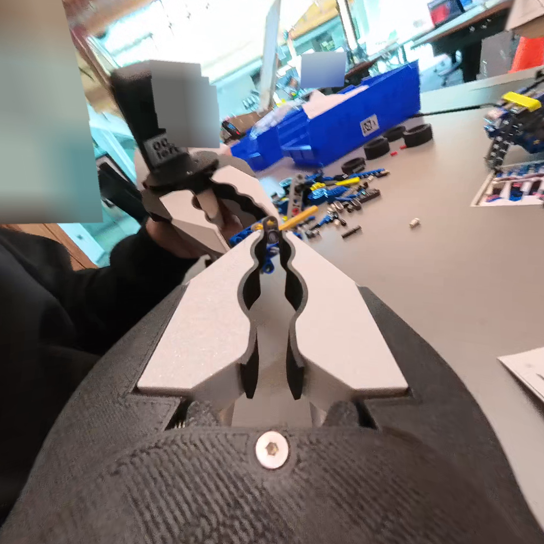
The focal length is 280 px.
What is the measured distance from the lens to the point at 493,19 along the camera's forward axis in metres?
1.45

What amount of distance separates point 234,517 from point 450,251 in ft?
0.82

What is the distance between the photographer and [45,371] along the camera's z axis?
231 mm

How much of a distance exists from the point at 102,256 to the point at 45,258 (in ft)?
16.23

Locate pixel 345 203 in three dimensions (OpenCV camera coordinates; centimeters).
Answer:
(10.4, -9.9, 38.7)

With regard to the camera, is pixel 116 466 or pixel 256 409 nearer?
pixel 116 466

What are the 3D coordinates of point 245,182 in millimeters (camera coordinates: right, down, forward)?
(-22, -74, 222)

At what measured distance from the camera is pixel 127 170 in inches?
181.12

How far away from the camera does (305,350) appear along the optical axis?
73 millimetres

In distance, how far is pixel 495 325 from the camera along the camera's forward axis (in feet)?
0.55

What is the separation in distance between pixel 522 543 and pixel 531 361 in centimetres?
13.4

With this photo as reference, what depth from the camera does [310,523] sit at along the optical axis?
44 millimetres

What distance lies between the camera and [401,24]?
424.9 centimetres

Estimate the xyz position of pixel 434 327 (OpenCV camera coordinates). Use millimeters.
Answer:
(107, 36, 183)

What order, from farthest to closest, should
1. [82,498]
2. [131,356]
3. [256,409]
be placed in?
[256,409]
[131,356]
[82,498]

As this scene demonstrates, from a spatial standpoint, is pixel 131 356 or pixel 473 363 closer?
pixel 131 356

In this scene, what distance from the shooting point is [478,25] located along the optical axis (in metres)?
1.53

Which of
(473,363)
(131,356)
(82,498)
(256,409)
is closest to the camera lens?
(82,498)

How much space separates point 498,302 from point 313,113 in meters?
0.63

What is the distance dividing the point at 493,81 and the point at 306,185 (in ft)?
1.54

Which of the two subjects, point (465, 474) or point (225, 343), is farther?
point (225, 343)

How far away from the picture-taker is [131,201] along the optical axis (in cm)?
119.4

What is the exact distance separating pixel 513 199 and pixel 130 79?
336 mm
